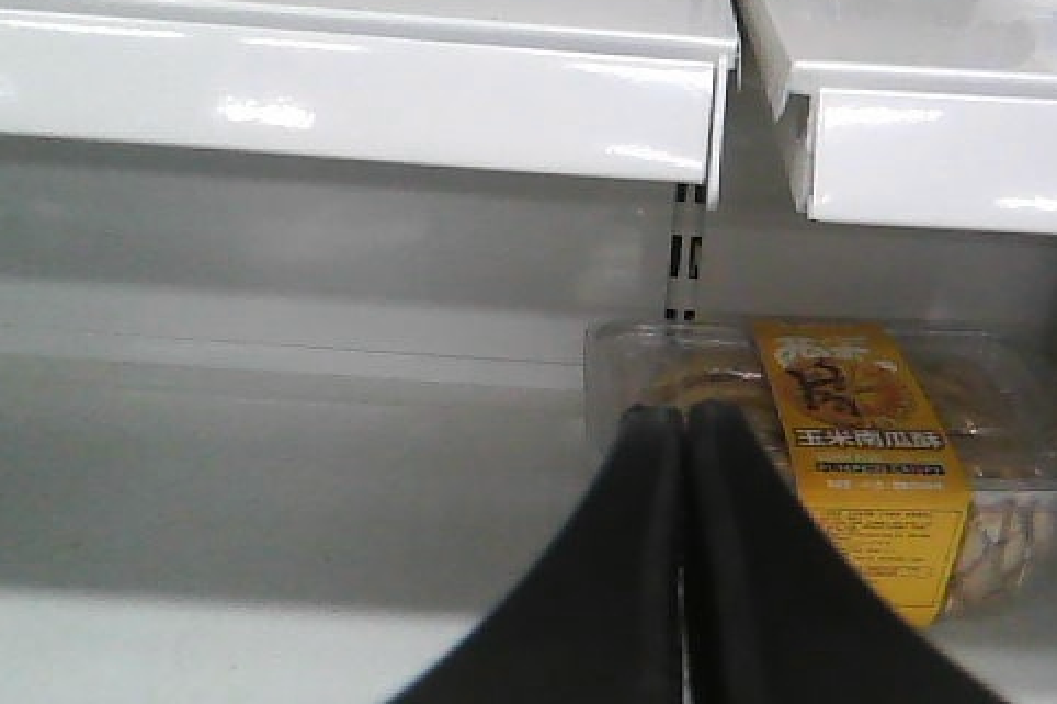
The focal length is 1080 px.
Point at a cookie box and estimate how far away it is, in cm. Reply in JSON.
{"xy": [1042, 466], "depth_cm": 47.7}
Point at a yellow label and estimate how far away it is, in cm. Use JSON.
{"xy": [882, 479], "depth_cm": 45.3}
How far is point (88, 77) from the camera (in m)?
0.254
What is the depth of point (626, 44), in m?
0.259
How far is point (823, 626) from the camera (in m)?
0.075
